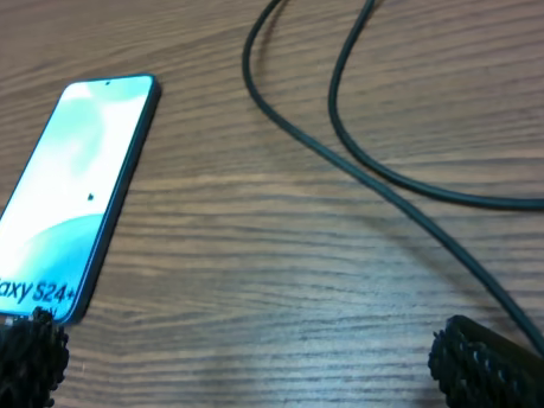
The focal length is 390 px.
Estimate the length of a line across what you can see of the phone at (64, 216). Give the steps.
Actual size ~ 15.7 cm
Opposite edges: (17, 315), (134, 74)
Size in pixels = sqrt((134 - 17)**2 + (315 - 74)**2) = 268 px
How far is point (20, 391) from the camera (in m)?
0.081
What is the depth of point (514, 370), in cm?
6.9
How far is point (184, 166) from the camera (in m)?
0.217
